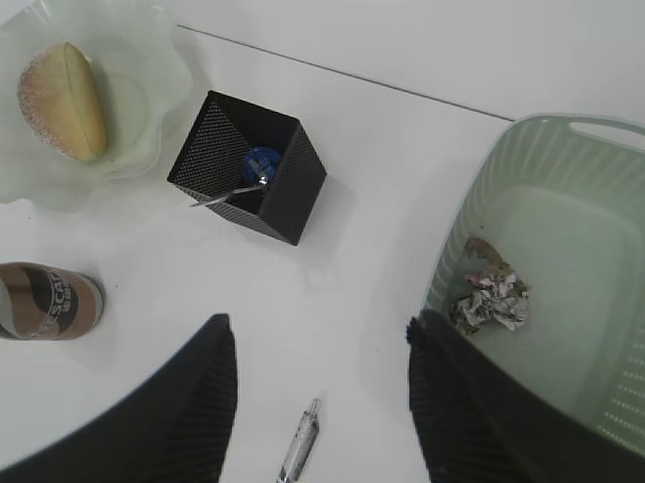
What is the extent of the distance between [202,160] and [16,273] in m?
0.15

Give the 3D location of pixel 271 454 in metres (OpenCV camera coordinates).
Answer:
(-0.041, 0.181, 0.387)

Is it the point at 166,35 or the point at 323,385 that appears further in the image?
the point at 166,35

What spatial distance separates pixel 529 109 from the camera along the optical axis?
1.368ft

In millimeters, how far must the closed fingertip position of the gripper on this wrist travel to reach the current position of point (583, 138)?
281

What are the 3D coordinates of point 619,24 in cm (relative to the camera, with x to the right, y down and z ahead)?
(24.9, -16.7, 42.0)

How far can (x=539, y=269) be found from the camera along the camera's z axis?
0.38 meters

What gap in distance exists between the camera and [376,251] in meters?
0.41

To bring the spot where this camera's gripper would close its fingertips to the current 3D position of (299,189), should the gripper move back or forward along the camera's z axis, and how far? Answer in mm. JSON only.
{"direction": "forward", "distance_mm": 257}

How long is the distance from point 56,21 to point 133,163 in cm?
16.2

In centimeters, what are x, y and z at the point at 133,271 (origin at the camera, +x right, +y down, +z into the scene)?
(-17.1, 4.4, 44.6)

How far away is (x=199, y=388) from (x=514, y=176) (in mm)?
351

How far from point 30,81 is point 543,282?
0.46 meters

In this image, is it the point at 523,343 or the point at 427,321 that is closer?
the point at 427,321

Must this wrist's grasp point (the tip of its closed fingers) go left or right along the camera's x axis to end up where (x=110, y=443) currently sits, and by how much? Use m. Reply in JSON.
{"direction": "left", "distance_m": 0.028}

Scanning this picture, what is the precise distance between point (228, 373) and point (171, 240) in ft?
1.18

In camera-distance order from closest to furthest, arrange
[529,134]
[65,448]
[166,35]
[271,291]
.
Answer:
[65,448] < [529,134] < [271,291] < [166,35]

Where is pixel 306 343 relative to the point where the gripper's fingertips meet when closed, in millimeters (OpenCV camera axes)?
(-13, 74, 281)

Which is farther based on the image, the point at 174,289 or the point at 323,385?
the point at 174,289

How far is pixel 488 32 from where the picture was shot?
0.44m

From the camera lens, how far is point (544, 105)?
0.41 metres

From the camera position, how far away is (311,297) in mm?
410

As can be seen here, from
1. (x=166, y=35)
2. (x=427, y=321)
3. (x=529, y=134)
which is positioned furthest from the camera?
(x=166, y=35)

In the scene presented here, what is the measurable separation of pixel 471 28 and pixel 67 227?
16.35 inches

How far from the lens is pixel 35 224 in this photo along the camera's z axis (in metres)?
0.48

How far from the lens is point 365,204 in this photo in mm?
421

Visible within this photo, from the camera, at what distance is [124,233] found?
0.46 meters
